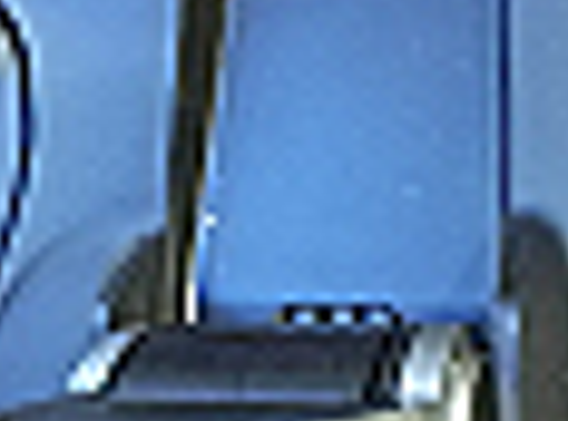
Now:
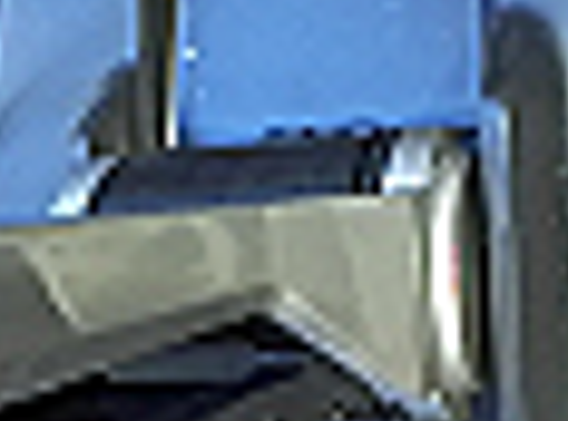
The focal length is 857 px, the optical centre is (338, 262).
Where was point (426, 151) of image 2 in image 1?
[443, 353]
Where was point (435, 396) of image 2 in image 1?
out of view
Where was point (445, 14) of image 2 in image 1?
[462, 207]
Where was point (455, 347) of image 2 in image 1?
out of view
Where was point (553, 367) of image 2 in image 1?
out of view
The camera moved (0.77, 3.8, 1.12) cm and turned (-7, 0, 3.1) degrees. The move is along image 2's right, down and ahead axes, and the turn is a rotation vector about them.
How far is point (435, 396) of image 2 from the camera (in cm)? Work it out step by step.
In image 1: out of view, so can't triangulate
Depth ≈ 33.0 cm
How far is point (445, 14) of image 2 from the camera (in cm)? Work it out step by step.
In image 1: (462, 207)
Lens distortion: small
Without the rotation = (462, 207) rotated by (7, 0, -3.1) degrees = (458, 94)
Shift in y = 94 - 14 = 80 px
Pixels from centre = 94 - 262 = -168 px
Depth = (focal length · move down - pixels from centre · move ahead) / shift = (857 · 3.8 - (-168) · 1.12) / 80 = (3256.6 - (-188.16)) / 80 = 3444.76 / 80 = 43.1 cm
